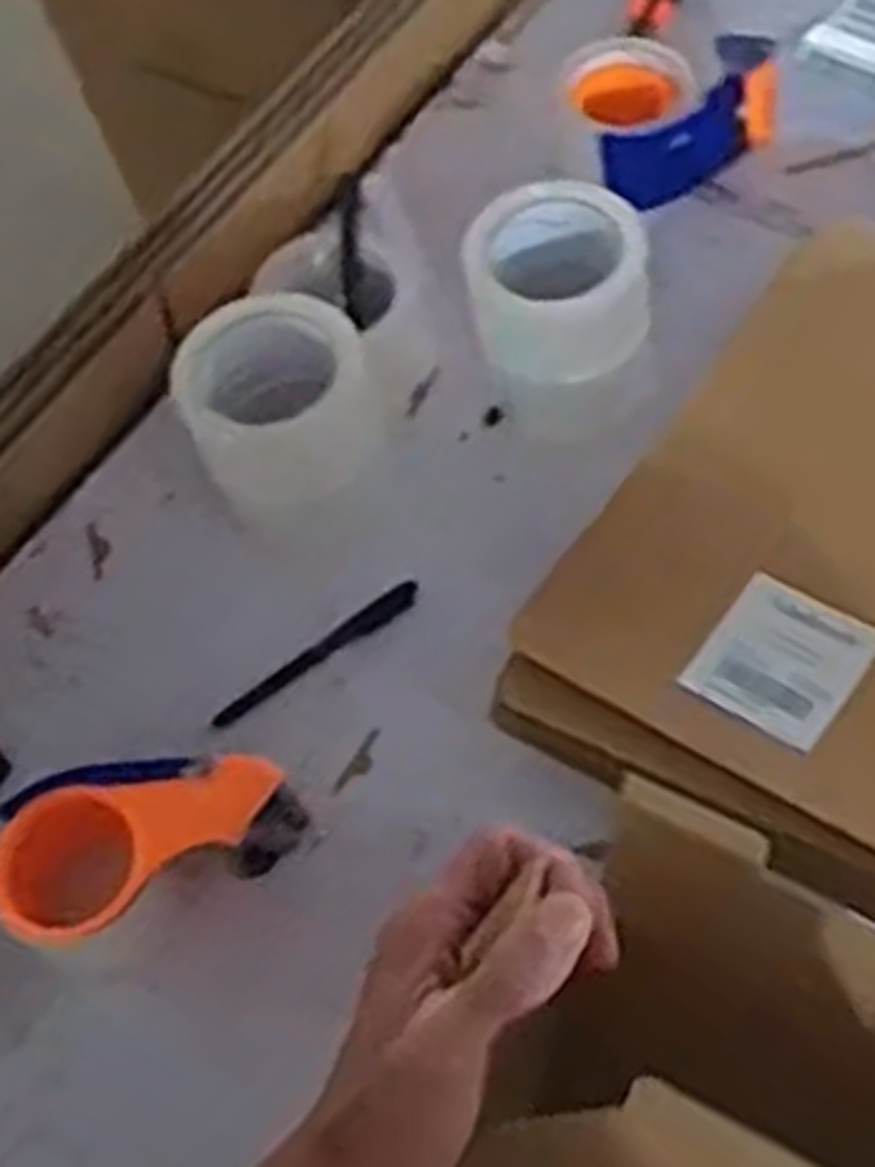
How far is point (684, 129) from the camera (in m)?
1.042
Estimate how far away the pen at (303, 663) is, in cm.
91.3
